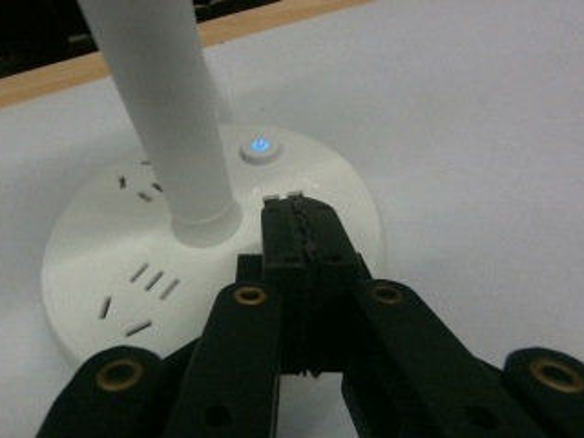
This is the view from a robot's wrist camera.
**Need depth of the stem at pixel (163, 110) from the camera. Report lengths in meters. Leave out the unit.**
0.092

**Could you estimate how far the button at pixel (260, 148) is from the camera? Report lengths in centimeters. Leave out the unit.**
15.6

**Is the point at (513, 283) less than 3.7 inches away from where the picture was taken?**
No

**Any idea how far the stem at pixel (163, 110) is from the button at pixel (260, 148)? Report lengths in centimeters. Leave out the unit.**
6.6

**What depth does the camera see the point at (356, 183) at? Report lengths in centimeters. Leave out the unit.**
14.5

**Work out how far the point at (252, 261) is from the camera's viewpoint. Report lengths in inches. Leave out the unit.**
3.8

